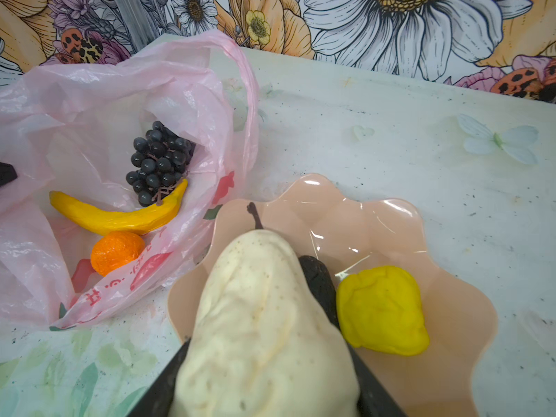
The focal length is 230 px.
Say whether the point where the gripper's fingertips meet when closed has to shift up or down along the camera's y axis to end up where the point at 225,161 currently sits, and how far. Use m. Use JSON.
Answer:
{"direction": "up", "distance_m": 0.098}

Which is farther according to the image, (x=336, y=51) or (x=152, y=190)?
(x=336, y=51)

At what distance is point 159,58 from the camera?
0.913ft

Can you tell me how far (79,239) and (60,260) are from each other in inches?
3.54

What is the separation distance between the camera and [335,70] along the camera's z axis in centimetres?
49.0

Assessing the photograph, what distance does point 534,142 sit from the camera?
362 mm

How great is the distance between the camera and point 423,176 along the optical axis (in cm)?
33.8

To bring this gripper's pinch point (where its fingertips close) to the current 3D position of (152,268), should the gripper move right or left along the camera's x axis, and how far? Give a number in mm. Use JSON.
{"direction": "left", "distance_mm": 113}

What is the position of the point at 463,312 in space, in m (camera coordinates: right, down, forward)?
(0.145, 0.077, 0.188)

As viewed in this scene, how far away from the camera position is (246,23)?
53.3 centimetres

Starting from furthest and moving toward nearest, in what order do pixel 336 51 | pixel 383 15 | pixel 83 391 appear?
pixel 336 51 > pixel 383 15 > pixel 83 391

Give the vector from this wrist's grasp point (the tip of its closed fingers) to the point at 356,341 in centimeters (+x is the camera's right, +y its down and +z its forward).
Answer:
(6.9, 4.7, 9.8)

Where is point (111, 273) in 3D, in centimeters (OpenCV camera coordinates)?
(-16.9, 6.2, 22.4)

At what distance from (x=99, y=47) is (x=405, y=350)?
0.82 m

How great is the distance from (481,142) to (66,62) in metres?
0.83

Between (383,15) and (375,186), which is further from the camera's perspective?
(383,15)

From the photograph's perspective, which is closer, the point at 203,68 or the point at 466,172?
the point at 203,68

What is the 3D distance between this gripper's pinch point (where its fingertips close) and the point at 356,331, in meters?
0.12

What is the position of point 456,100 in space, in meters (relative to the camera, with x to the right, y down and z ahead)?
(0.299, -0.168, 0.419)

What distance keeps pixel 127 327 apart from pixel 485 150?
1.694 feet

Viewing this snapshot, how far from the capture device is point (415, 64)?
45.6 centimetres

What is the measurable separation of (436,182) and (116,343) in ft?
1.42

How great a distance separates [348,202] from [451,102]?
31.0cm

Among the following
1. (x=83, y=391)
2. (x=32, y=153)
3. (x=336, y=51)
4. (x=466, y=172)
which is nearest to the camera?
(x=83, y=391)

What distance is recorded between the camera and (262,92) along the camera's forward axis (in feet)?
1.53

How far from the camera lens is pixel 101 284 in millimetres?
215

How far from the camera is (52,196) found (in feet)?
0.98
